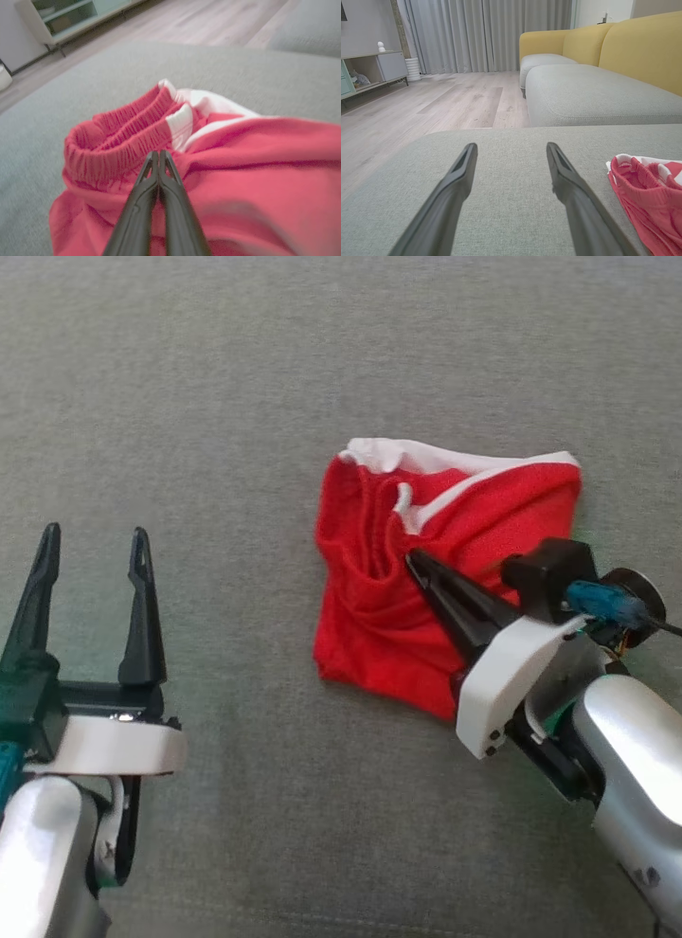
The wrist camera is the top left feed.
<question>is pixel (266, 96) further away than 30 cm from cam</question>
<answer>No</answer>
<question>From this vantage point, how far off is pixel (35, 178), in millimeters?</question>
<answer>164 mm</answer>
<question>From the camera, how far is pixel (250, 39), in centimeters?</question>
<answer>114.4 cm</answer>
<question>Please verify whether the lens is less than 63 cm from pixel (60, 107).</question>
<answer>Yes</answer>
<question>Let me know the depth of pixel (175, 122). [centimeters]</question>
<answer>12.3 cm</answer>
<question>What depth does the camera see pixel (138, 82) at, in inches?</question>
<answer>9.9 in</answer>
